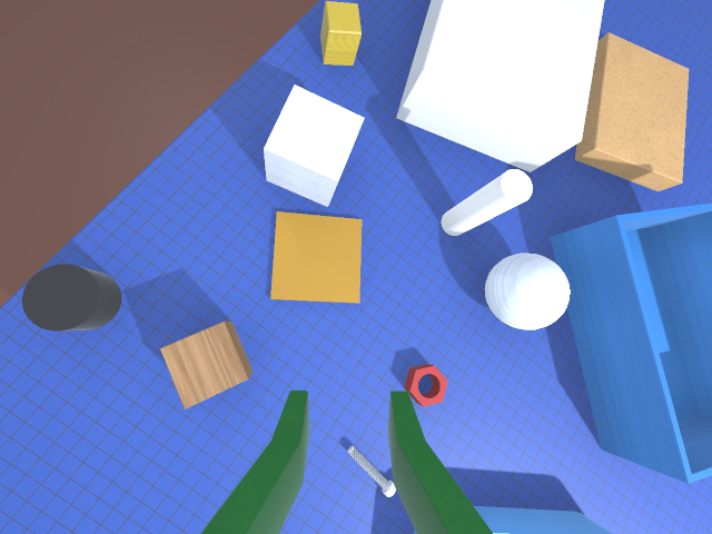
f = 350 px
Measure the bolt @ (373, 472) to the ball @ (527, 290), straight line.
Answer: 16.1 cm
What's the depth of the tile @ (316, 258) in this frame?
Answer: 25.9 cm
Measure the straight-line distance from the point at (457, 176) to the point at (628, 455).
Answer: 25.0 cm
which one closer to camera, the block @ (207, 363) or the bolt @ (373, 472)?
Answer: the block
Quick check: how far is the nut @ (435, 388) from the cylinder @ (488, 201)?
Answer: 13.8 cm
The nut @ (435, 388) is how far from the camera?
Answer: 25.9 cm
